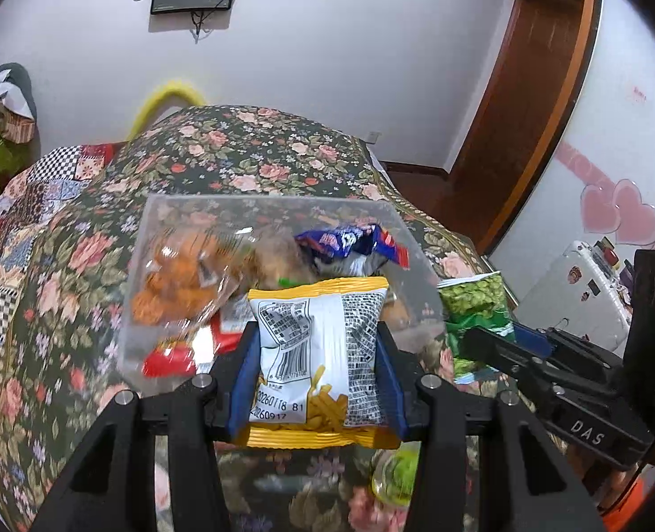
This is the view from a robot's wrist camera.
### how far between the yellow-and-white snack packet located at (318, 354) and pixel (285, 301)
[centimeters] Format: JSON
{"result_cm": 2.5}

### What's the camera depth reading for pixel (111, 164)? [centimeters] Format: JSON
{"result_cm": 43.9}

### What's the additional depth of pixel (430, 178) compared with pixel (248, 220)? [centimeters] Format: JSON
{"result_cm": 189.4}

### Which one is closer up, the yellow-and-white snack packet located at (318, 354) or pixel (269, 152)? Format: JSON
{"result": "yellow-and-white snack packet located at (318, 354)"}

### Find the distance between pixel (248, 220) and pixel (139, 80). [centimeters] Format: JSON
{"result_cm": 138.3}

### Give me the range from the camera to pixel (285, 301). [centimeters] Format: JSON
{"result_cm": 11.0}

